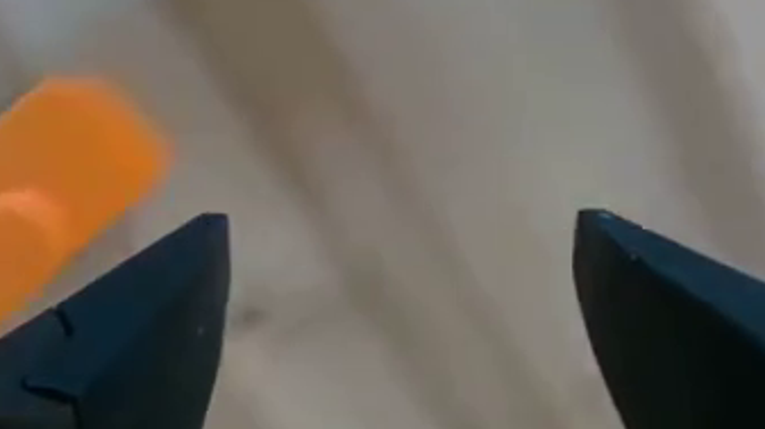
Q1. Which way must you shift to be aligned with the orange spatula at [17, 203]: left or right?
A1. Left.

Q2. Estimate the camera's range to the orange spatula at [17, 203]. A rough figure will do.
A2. 6 inches.

